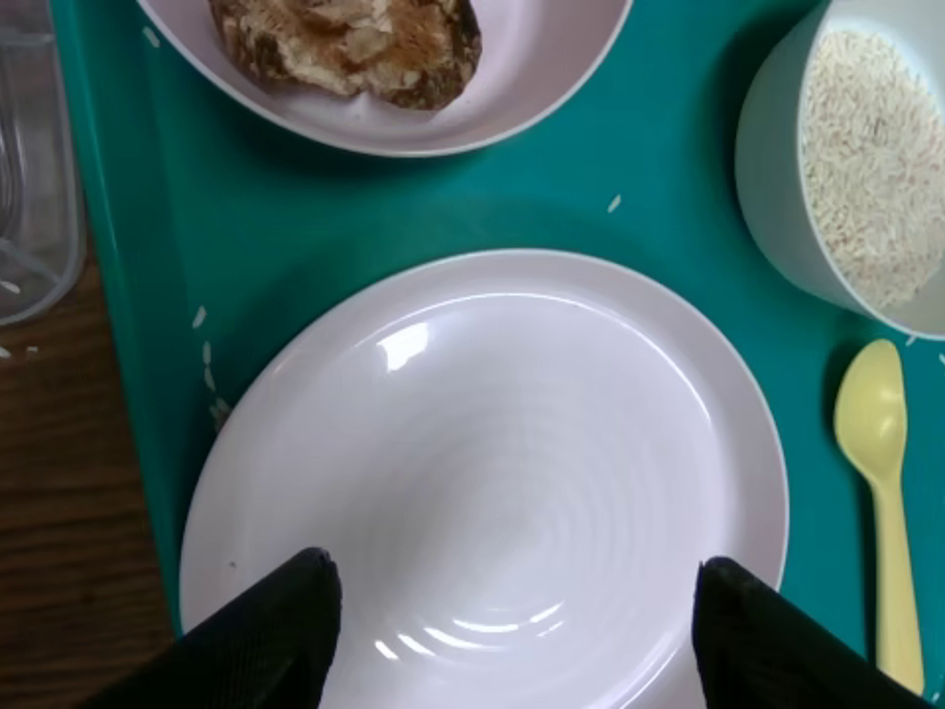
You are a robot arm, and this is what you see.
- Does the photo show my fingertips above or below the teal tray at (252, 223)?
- In the photo, the fingertips are below the teal tray at (252, 223).
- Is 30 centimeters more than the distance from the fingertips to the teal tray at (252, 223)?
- Yes.
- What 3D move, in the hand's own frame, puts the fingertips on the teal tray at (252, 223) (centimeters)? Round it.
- It's 7 centimeters to the left, 3 centimeters up and 11 centimeters forward in the gripper's frame.
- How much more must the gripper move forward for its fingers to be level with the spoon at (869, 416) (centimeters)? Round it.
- 13 centimeters.
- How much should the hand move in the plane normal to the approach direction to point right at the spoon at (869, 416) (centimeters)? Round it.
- The in-plane displacement from the gripper axis to the spoon at (869, 416) amounts to 13 centimeters to the right and 5 centimeters down.
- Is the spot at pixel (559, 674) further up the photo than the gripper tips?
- No.
